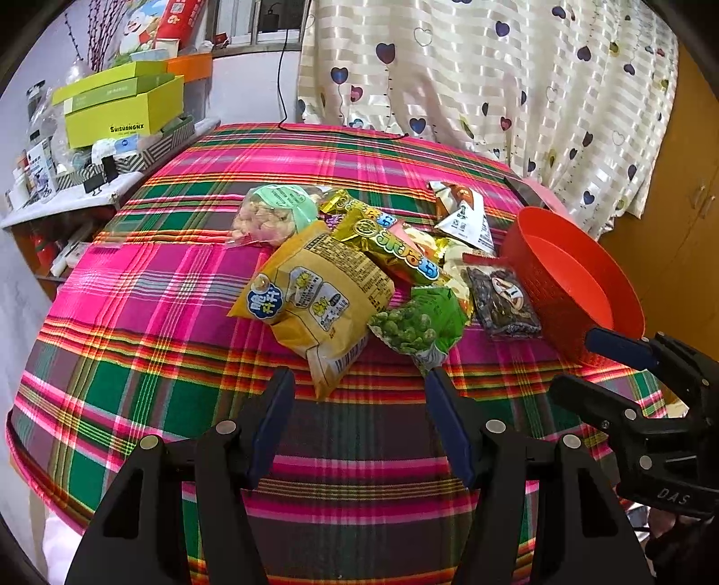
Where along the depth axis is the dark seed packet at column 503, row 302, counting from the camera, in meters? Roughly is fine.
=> 0.20 m.
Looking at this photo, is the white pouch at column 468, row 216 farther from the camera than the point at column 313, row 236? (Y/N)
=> Y.
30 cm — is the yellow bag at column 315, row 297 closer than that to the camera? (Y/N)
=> Y.
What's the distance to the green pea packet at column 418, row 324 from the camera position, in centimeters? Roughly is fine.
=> 17 cm.
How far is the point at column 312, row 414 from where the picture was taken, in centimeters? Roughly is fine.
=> 16 cm.
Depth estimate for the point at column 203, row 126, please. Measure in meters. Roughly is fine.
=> 0.55 m.
